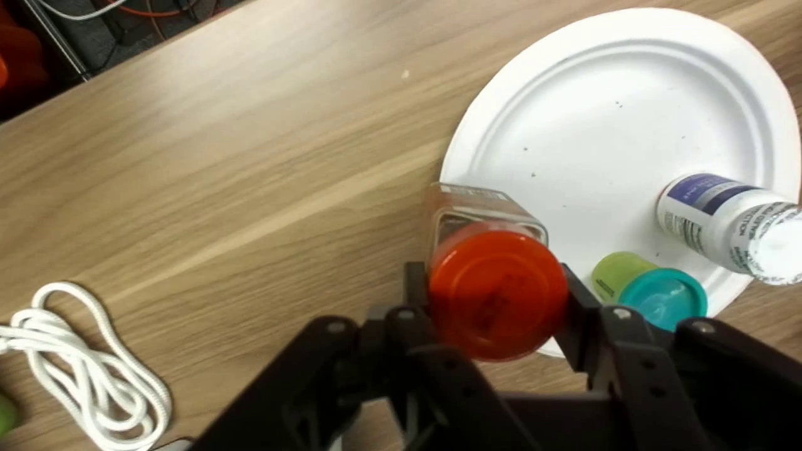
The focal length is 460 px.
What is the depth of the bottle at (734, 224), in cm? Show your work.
Actual size ≈ 4.5 cm
Endpoints: (721, 266), (748, 185)
Size in the image = √((748 − 721)² + (266 − 185)²) = 85 px
Depth = focal length × actual size ÷ size in the image = 460 × 4.5 ÷ 85 = 24.4 cm
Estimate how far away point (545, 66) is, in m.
0.256
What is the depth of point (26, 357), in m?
0.335
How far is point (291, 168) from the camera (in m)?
0.295
